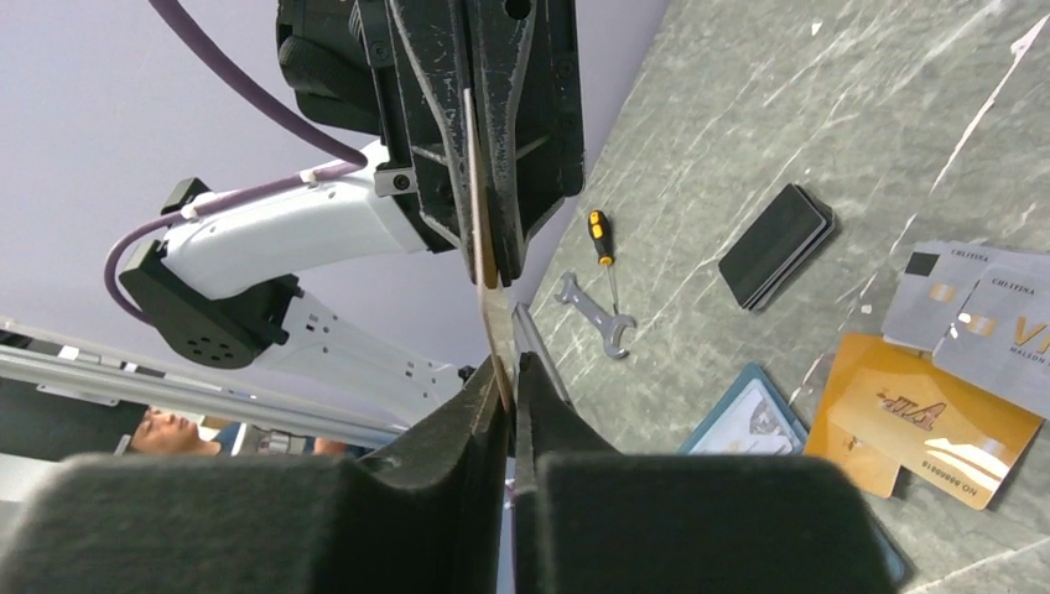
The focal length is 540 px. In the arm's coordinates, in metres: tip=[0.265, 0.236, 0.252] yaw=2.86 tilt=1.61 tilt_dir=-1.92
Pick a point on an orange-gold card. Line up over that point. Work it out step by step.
Orange-gold card: at (950, 430)
Spot straight below the gripper: (1019, 523)
Offset right in the image ~ -0.002 m
Offset up in the image ~ 0.044 m
Image right, in the arm's axes = (cos(yaw), sin(yaw)) = (cos(2.86), sin(2.86)) = (-0.961, 0.278)
Image up, in the arm's axes = (-sin(yaw), cos(yaw)) = (-0.278, -0.961)
Move = offset right * image right + offset up * image up = -0.002 * (-0.961, 0.278) + 0.044 * (-0.278, -0.961) = (-0.010, -0.043) m
Target = tip + move = (0.265, 0.236) + (-0.010, -0.043) = (0.255, 0.193) m
Distance to move = sqrt((-0.010)**2 + (-0.043)**2) = 0.044 m
Lined up to begin with (within 0.02 m)? 0.044 >= 0.02, so no
